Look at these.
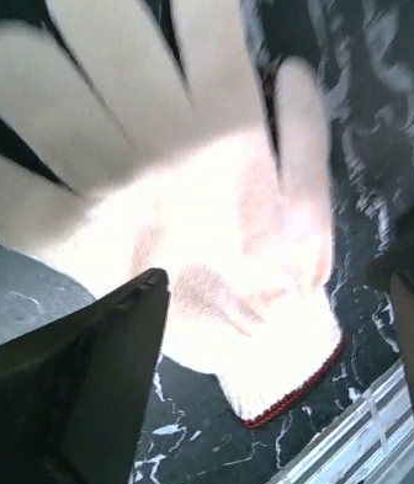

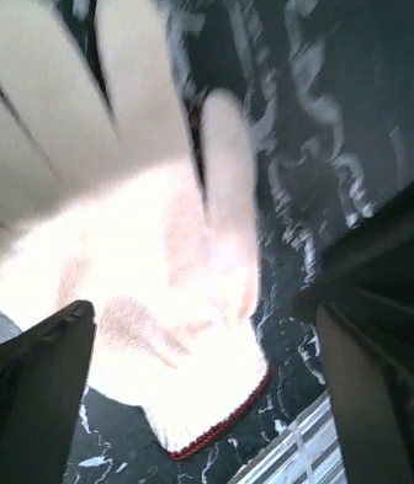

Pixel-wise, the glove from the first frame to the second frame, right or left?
left
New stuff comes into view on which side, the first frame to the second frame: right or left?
right
